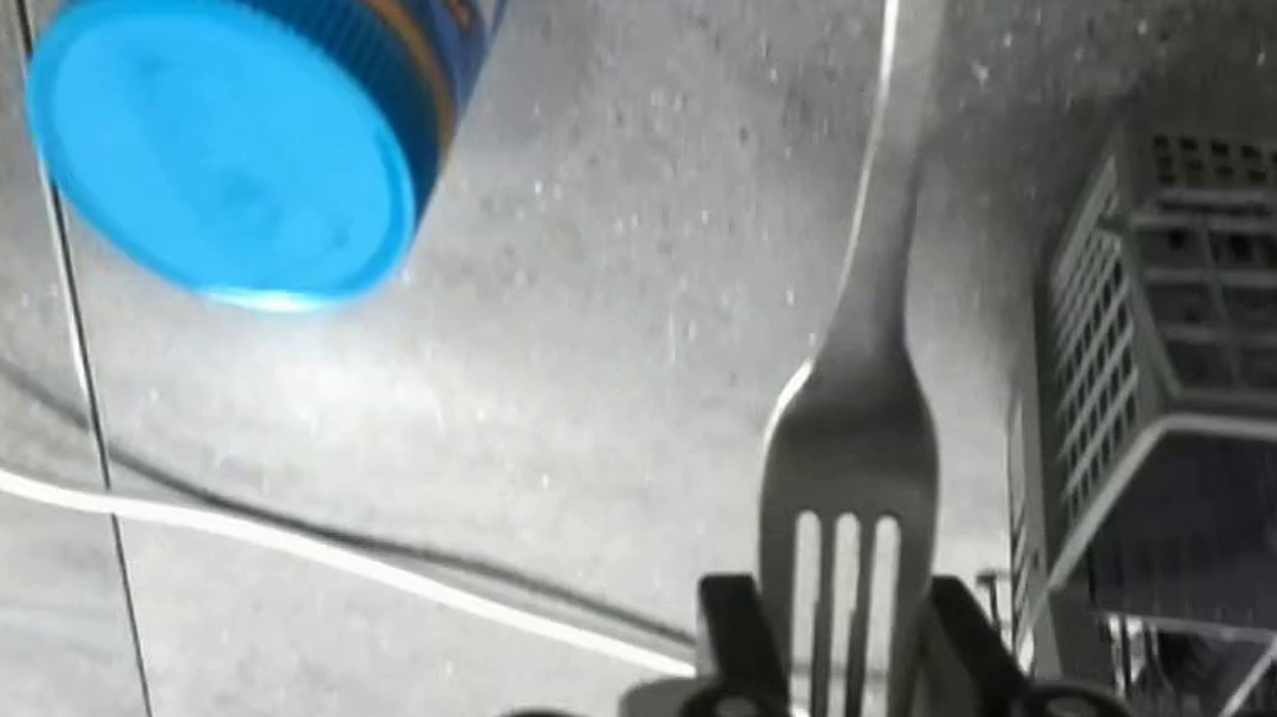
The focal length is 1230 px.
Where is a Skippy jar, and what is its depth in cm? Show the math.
Location: (255, 62)
Edges: (27, 114), (460, 114)
Apparent span = 460 - 27 = 433 px
Actual span ~ 7.8 cm
Distance from the camera = focal length * actual span / apparent span = 1230 * 7.8 / 433 = 22.2 cm
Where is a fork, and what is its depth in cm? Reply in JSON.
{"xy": [852, 431], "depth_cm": 16.5}
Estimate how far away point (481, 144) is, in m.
0.364
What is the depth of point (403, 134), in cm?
21.6
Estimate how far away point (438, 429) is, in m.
0.471
